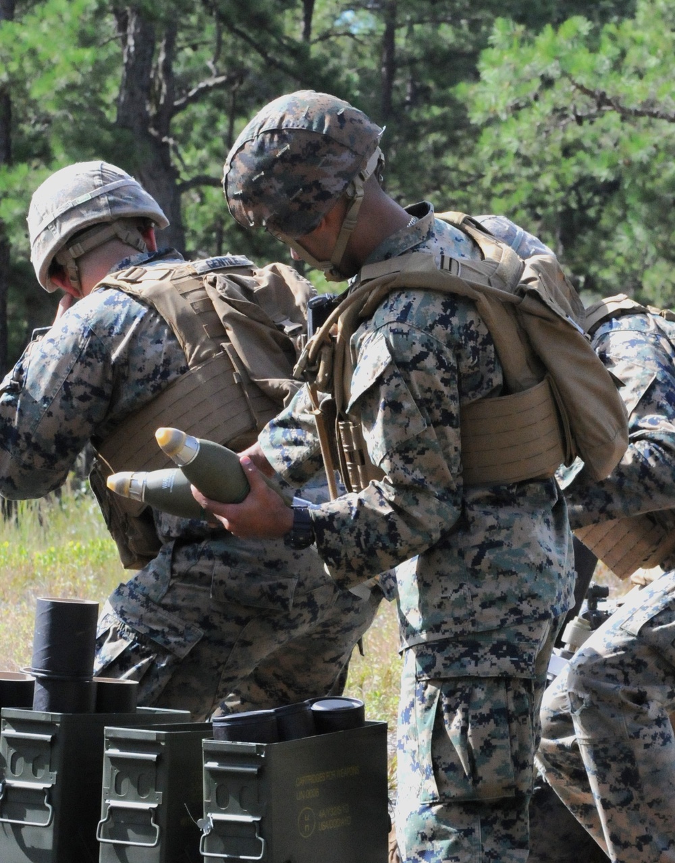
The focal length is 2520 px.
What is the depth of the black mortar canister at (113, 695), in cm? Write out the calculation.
Edges: (95, 695), (137, 695)
Physical size ≈ 12.0 cm
Size in the image = 137 − 95 = 42 px
Depth = focal length × physical size / size in the image = 2520 × 12.0 / 42 = 720.0 cm
